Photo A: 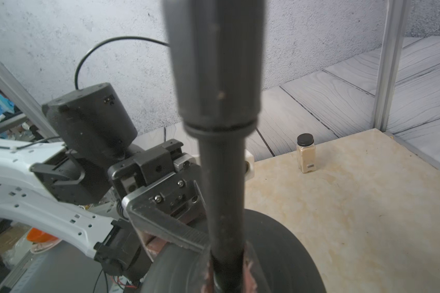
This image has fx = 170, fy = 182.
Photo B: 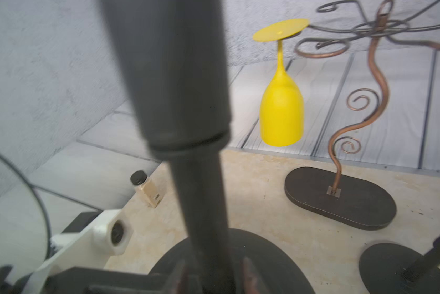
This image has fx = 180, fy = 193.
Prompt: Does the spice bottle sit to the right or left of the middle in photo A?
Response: right

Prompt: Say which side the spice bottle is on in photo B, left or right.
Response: left

